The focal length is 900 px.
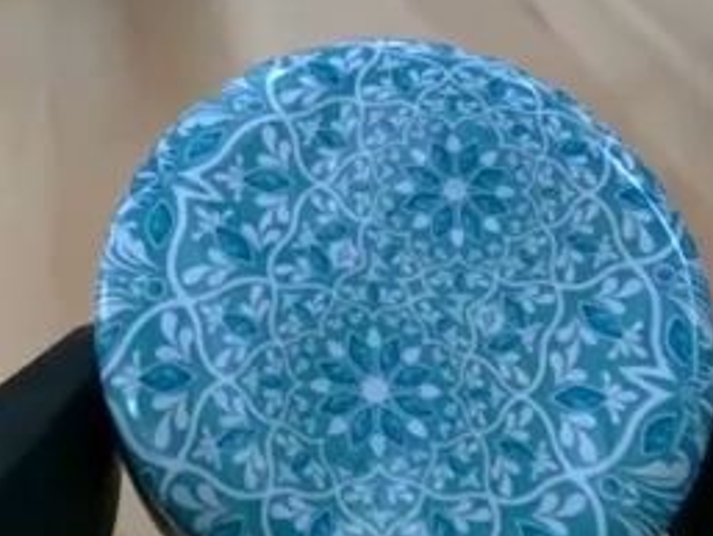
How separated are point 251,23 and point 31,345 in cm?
21.9

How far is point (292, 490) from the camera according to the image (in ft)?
0.276

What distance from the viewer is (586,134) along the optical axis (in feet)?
0.339

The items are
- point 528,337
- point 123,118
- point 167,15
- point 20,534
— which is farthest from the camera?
point 167,15

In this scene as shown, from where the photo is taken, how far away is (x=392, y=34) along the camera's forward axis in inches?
17.17

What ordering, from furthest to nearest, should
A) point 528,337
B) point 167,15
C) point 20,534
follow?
point 167,15, point 528,337, point 20,534

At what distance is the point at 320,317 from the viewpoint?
91mm

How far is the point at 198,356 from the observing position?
87 mm

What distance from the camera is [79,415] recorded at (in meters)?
0.084

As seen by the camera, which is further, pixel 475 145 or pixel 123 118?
pixel 123 118

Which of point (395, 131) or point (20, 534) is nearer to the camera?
point (20, 534)

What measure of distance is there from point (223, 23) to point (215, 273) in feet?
1.320

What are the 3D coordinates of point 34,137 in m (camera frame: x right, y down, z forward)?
(-0.153, -0.062, 0.418)

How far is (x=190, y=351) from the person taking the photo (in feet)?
0.286

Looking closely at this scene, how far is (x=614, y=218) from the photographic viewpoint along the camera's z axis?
0.325 ft

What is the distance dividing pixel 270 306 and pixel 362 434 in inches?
0.60

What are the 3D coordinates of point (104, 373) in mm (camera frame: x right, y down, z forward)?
(-24, 10, 85)

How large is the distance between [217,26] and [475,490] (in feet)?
1.364

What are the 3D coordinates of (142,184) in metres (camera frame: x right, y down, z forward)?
(-0.023, -0.009, 0.094)

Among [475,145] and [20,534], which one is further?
[475,145]

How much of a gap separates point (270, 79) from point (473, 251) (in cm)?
3.0

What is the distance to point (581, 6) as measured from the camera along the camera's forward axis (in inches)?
17.03

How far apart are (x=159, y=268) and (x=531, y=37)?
0.361 m
